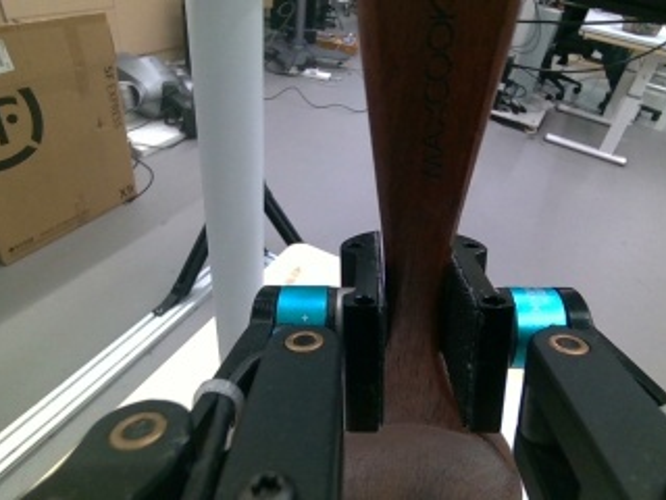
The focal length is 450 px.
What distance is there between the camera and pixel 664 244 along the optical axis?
74.70 inches

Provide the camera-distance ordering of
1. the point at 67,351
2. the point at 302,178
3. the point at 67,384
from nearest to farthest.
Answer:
the point at 67,384, the point at 67,351, the point at 302,178

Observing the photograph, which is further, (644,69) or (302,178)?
(644,69)

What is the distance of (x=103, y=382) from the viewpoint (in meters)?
1.14

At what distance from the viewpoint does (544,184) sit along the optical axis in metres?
2.24

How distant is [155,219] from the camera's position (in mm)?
1697

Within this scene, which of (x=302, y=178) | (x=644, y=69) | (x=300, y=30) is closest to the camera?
(x=302, y=178)

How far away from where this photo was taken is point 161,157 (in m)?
2.05

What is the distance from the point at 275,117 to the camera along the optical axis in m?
2.50

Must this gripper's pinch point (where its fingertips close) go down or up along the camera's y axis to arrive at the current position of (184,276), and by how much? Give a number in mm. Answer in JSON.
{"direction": "down", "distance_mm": 70}

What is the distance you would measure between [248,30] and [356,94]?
2.98 meters

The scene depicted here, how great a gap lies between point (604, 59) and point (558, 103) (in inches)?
18.22

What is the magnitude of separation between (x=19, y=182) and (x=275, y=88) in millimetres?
1780

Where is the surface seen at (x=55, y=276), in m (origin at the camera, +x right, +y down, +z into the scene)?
(-0.836, 0.079, 1.424)

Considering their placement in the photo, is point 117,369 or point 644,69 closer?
point 117,369

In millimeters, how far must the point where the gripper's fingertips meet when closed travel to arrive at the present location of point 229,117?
70

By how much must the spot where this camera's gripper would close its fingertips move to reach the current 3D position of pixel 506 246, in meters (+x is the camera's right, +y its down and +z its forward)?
(0.681, -0.020, 1.653)

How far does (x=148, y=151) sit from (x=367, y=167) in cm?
98.1

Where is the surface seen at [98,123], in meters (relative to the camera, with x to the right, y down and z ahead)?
(-0.759, -0.410, 1.526)

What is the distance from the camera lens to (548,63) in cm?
334.0

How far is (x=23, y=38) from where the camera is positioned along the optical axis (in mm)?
1234

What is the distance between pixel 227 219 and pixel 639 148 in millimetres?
3434

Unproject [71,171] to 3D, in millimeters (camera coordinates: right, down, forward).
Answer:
(-835, -251, 1509)

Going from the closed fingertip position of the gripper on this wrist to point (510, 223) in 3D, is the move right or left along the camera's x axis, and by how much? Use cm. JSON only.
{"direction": "right", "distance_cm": 75.3}

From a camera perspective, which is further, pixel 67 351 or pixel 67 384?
pixel 67 351

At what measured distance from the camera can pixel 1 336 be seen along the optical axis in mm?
1236

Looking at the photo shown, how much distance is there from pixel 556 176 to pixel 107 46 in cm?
211.6
